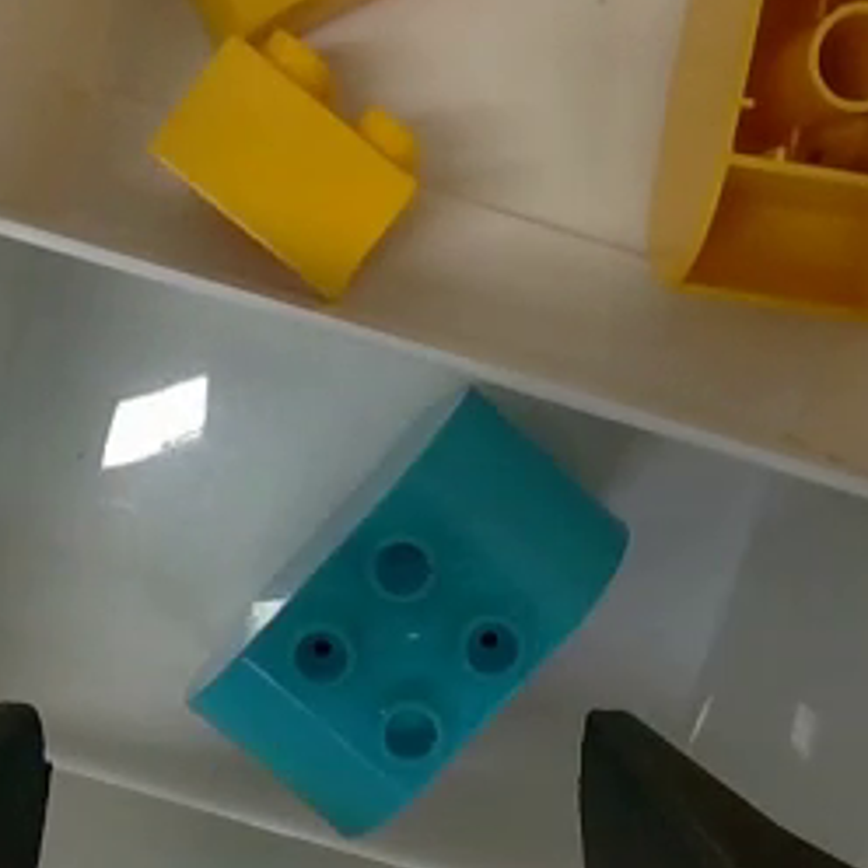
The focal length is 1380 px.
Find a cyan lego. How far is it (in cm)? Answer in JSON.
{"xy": [456, 572], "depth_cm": 18.2}
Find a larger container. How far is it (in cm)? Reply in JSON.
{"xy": [15, 425], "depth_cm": 22.0}
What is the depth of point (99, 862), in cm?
20.1
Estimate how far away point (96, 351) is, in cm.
21.7
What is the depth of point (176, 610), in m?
0.226
